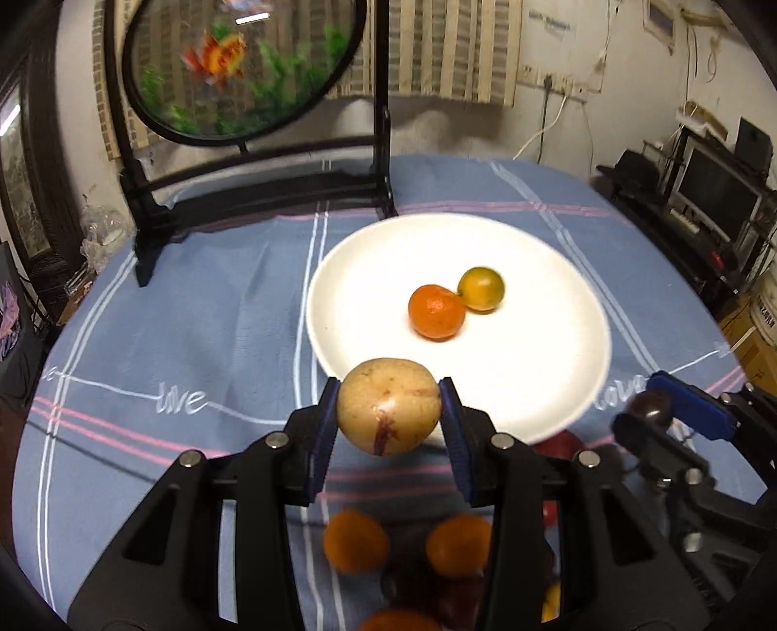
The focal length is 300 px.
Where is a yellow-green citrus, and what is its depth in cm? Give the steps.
Pixel: (481, 288)
Endpoints: (460, 279), (502, 300)
Span in pixels = √((502 - 460)² + (300 - 279)²) = 47 px
True span ≈ 4.0 cm
Distance = focal length · true span / span in pixels = 300 · 4.0 / 47 = 25.5 cm
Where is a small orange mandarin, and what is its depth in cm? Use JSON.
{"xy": [436, 312], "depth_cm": 21.5}
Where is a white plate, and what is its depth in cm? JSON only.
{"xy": [369, 272], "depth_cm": 28.0}
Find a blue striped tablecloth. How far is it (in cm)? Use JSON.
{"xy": [194, 316], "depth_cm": 25.2}
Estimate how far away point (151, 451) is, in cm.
15.7
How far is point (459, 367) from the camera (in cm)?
21.8
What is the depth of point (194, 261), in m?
0.313
